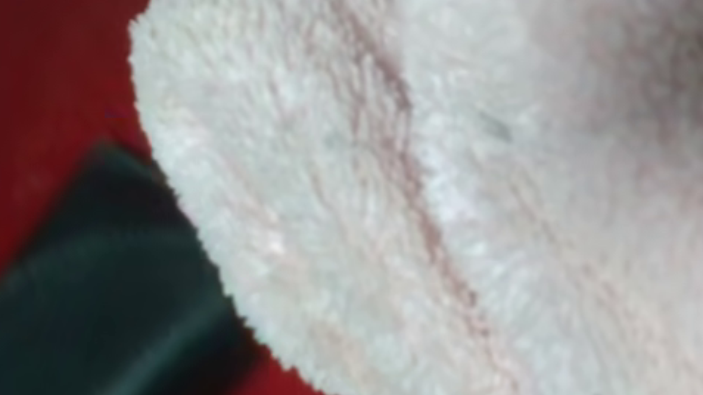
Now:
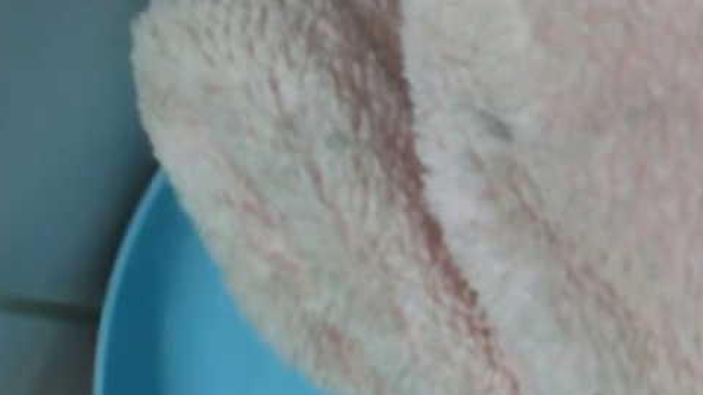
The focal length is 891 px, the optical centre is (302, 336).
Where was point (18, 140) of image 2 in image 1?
out of view
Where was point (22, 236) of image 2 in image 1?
out of view
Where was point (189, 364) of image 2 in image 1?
out of view
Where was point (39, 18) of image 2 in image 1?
out of view
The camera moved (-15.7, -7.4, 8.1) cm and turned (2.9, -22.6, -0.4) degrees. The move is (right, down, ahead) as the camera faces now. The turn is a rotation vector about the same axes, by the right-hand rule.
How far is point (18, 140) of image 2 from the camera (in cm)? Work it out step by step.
In image 1: out of view, so can't triangulate
Depth ≈ 23.0 cm
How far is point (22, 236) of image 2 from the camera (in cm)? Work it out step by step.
In image 1: out of view, so can't triangulate
Depth ≈ 24.6 cm
